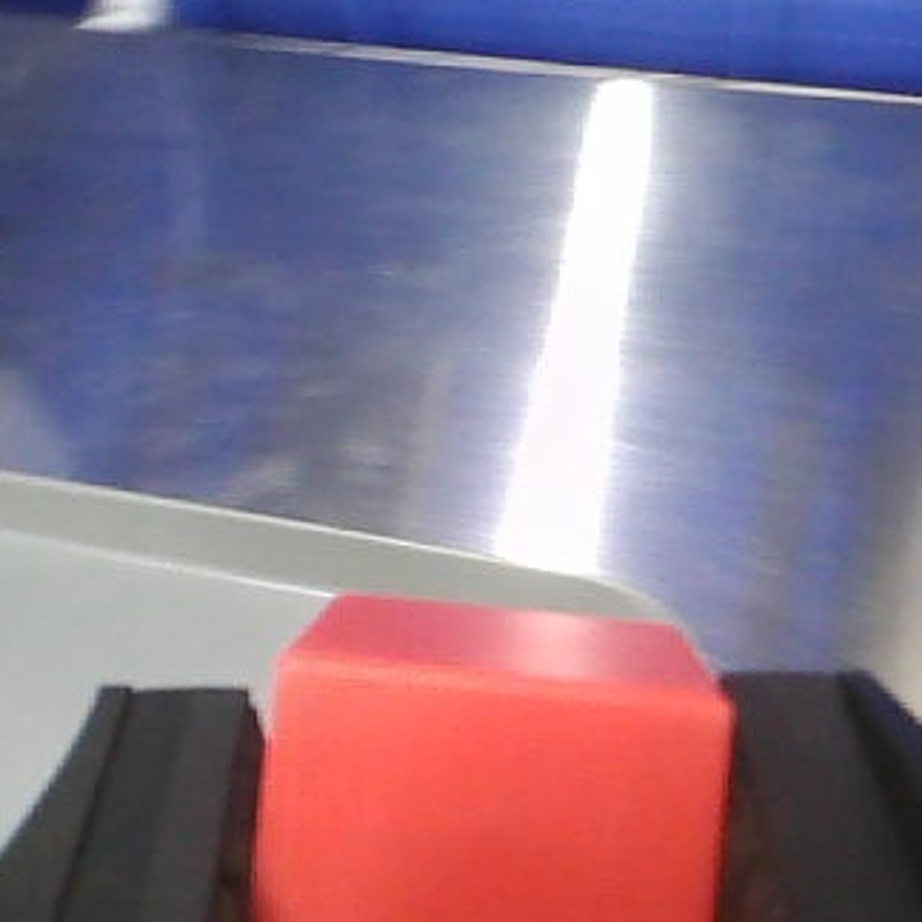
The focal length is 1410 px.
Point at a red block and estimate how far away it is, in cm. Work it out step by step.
Position in the image: (492, 786)
Edges: (258, 851), (713, 893)
Size in pixels = √((713 - 258)² + (893 - 851)²) = 457 px
Actual size ≈ 3.2 cm
Distance from the camera = focal length · actual size / size in pixels = 1410 · 3.2 / 457 = 9.9 cm
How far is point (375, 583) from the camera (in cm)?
38.0
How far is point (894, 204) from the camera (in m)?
0.45
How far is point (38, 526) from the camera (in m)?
0.40
